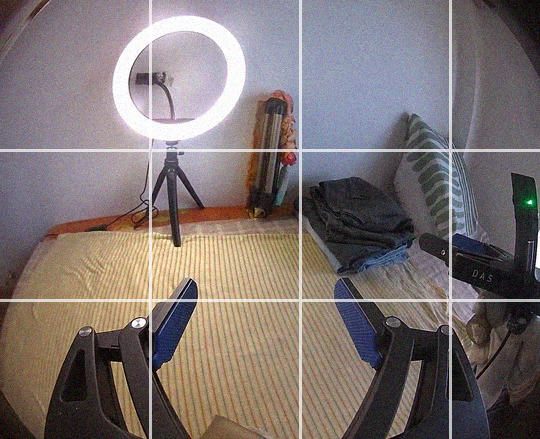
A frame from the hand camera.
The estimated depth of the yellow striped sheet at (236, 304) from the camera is 0.30 metres.
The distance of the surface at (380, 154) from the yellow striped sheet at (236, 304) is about 0.69 metres.
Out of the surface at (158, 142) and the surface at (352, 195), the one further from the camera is the surface at (352, 195).
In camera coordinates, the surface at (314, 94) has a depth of 0.45 metres.
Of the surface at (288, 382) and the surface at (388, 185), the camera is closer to the surface at (288, 382).
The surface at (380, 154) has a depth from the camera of 0.64 metres.
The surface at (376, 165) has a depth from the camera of 0.66 metres.
